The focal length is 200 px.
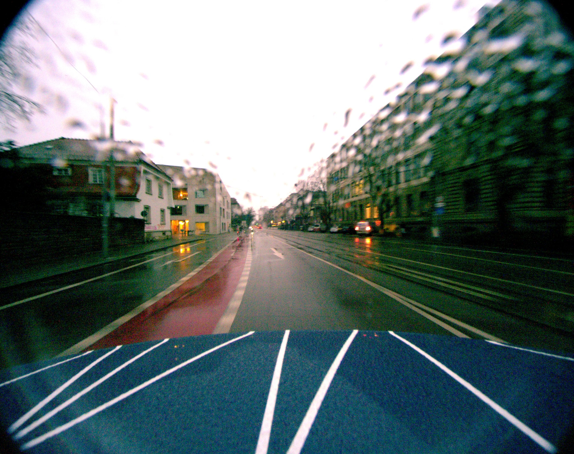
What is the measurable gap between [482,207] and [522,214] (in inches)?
110

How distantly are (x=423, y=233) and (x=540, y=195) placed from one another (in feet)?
33.7

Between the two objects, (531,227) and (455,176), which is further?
(455,176)

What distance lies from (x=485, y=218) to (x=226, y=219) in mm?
52491

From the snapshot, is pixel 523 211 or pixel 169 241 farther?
pixel 169 241

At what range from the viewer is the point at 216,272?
768 centimetres

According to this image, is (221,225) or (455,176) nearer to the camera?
(455,176)

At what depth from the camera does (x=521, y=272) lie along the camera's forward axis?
6.29 m

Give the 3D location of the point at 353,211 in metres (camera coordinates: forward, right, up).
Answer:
(42.20, 13.65, 3.62)

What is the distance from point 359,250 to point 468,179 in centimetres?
1601

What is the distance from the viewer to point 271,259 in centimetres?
1007

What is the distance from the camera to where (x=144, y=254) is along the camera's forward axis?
13.4 m

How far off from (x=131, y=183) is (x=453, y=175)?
32165mm

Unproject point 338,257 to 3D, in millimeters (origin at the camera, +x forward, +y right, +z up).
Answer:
(10000, 2502, -1380)

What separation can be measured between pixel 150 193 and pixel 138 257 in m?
12.8

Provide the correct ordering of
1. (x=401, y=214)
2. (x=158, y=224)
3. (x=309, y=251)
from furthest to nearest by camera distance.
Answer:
1. (x=401, y=214)
2. (x=158, y=224)
3. (x=309, y=251)

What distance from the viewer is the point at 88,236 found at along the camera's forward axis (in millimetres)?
12521

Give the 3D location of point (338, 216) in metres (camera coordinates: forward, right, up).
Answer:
(49.60, 12.43, 3.15)

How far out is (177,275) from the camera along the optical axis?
7.46 m

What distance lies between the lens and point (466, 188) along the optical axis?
20.0 m

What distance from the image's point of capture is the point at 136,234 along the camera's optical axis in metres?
17.8

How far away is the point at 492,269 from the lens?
6.68 m

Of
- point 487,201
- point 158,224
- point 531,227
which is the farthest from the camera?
point 158,224
